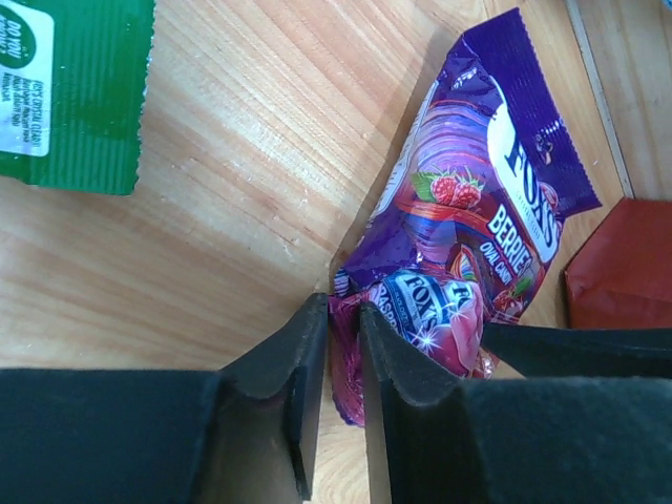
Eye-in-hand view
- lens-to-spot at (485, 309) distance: 18.3 centimetres
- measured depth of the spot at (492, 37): 15.2 centimetres
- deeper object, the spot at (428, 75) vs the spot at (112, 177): The spot at (428, 75)
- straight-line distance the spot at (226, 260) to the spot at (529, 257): 13.9 centimetres
